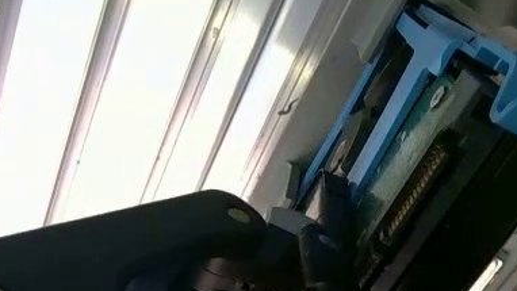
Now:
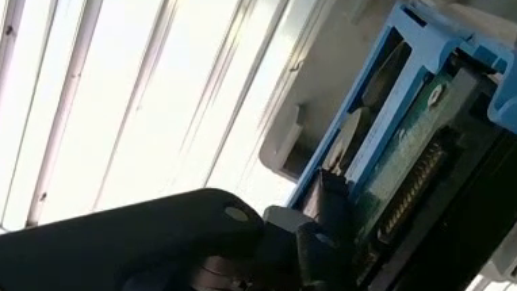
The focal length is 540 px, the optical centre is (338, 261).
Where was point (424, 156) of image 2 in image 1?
on the gripper
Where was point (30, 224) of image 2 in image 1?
out of view
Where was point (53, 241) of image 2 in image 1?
on the gripper
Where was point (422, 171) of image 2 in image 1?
on the gripper
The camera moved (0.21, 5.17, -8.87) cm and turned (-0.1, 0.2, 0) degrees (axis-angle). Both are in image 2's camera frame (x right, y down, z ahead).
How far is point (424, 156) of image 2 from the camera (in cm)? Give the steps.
Match in image 1: it moves with the camera, so can't triangulate
Depth ≈ 10.9 cm
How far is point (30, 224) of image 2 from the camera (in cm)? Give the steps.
Match in image 1: out of view, so can't triangulate
Depth ≈ 39.1 cm
